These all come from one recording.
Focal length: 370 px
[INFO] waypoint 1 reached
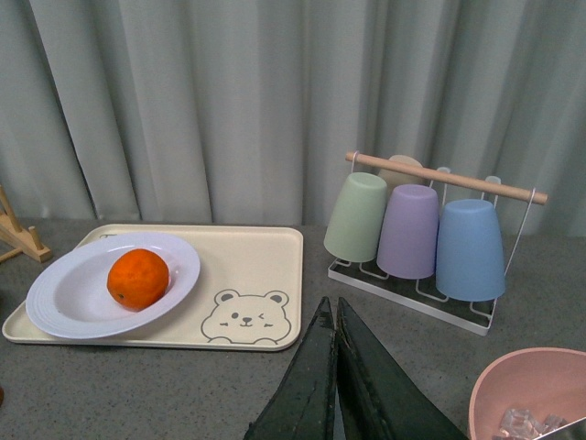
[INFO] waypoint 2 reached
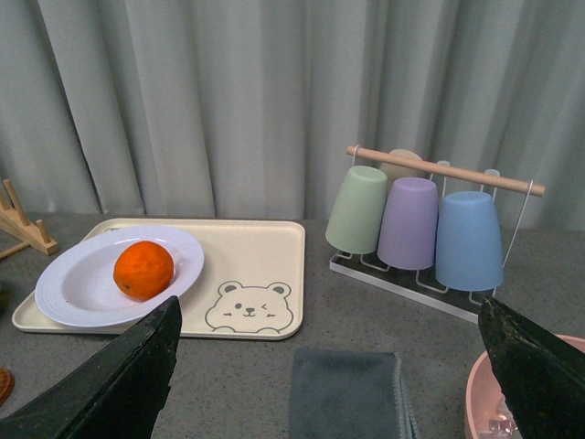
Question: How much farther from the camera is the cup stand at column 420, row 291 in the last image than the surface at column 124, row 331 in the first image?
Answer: 10.0 cm

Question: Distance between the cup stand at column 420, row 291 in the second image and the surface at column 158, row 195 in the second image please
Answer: 51.0 cm

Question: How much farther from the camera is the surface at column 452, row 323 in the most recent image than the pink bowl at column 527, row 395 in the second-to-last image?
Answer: 14.3 cm

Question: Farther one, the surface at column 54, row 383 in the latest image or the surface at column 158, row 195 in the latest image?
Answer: The surface at column 158, row 195 in the latest image

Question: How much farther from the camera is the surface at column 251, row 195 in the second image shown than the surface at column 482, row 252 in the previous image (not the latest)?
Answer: 28.0 cm

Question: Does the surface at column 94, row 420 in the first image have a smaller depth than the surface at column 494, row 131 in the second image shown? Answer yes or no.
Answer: Yes

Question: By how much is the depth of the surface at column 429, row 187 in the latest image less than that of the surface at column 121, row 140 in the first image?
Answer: 18.7 cm

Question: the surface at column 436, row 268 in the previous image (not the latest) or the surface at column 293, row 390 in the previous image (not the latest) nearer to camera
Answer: The surface at column 293, row 390 in the previous image (not the latest)

